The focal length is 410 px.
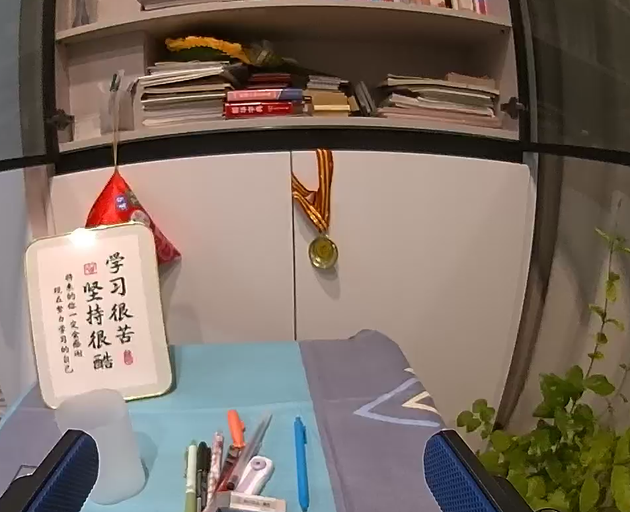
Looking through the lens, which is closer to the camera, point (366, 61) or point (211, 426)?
point (211, 426)

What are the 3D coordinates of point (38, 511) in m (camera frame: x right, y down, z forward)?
(-0.056, 0.052, 0.057)

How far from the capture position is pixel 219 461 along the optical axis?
37.5 centimetres

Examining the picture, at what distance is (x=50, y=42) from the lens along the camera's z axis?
667 mm

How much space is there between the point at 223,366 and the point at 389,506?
33.7 centimetres

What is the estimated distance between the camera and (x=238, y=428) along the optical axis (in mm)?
426

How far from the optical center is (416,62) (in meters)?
0.982

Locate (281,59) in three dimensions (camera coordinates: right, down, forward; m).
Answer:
(-0.062, -0.456, 0.863)

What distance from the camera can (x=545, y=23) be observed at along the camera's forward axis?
0.701 metres

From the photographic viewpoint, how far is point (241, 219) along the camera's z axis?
2.589ft

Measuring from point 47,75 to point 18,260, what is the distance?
41.6 centimetres

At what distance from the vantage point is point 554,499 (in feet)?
1.515

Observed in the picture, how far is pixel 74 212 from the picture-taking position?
2.474 feet

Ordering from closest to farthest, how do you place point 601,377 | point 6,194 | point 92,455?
1. point 92,455
2. point 601,377
3. point 6,194

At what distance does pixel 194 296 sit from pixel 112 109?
44.2 cm

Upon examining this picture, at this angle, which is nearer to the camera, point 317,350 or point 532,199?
point 317,350

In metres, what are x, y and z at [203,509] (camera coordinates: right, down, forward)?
(-0.097, 0.229, 0.308)

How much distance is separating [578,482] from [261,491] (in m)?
0.502

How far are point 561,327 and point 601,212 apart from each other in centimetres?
29.7

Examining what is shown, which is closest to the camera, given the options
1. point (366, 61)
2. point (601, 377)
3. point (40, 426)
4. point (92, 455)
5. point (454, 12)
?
point (92, 455)

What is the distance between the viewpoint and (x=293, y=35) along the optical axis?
3.005 feet

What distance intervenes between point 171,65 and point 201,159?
0.846 feet

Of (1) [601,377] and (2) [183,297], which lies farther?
(2) [183,297]
